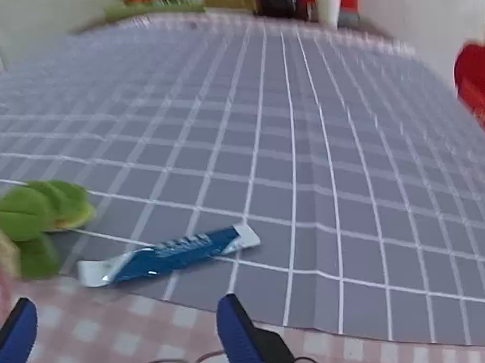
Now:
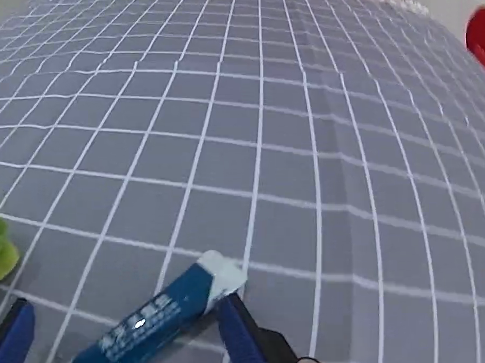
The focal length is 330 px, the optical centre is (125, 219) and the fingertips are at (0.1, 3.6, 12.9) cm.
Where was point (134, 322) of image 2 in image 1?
[181, 241]
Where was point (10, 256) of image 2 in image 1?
[89, 211]
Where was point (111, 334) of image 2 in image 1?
[164, 243]
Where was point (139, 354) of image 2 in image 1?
[184, 256]
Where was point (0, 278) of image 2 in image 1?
[80, 225]
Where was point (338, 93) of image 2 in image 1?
[317, 121]
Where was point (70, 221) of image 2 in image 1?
[128, 193]
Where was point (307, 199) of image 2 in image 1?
[288, 181]
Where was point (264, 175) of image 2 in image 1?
[258, 169]
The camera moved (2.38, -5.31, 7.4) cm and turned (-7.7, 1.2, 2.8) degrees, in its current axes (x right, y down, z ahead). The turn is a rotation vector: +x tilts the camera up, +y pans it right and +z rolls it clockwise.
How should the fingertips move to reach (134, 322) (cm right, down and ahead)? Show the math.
Match in image 1: (181, 241)
Lens distortion: small
Corrected for the turn = (181, 241) rotated by (7.7, -1.2, -2.8) degrees = (174, 194)
Disparity in y = 194 − 322 = -128 px
Pixels from centre = 194 − 219 = -25 px
Depth = (focal length × move down − pixels from centre × move ahead) / disparity = (330 × (-5.31) − (-25) × 7.4) / (-128) = (-1752.3 − (-185)) / (-128) = -1567.3 / (-128) = 12.2 cm
Right of the camera ≈ 0.3 cm
Down from the camera ≈ 4.0 cm
Offset = (right, down, depth) − fingertips = (0.3, 4.0, 12.2) − (0.1, 3.6, 12.9) = (0.2, 0.4, -0.7) cm
Between the fingers? yes
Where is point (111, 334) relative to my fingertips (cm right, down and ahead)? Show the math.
Match in image 1: (164, 243)
Lens distortion: small
Corrected for the turn = (164, 243) rotated by (7.7, -1.2, -2.8) degrees = (157, 197)
Disparity in y = 197 − 334 = -137 px
Pixels from centre = 197 − 219 = -22 px
Depth = (focal length × move down − pixels from centre × move ahead) / disparity = (330 × (-5.31) − (-22) × 7.4) / (-137) = (-1752.3 − (-162.8)) / (-137) = -1589.5 / (-137) = 11.6 cm
Right of the camera ≈ -0.5 cm
Down from the camera ≈ 4.3 cm
Offset = (right, down, depth) − fingertips = (-0.5, 4.3, 11.6) − (0.1, 3.6, 12.9) = (-0.6, 0.7, -1.3) cm
Between the fingers? yes
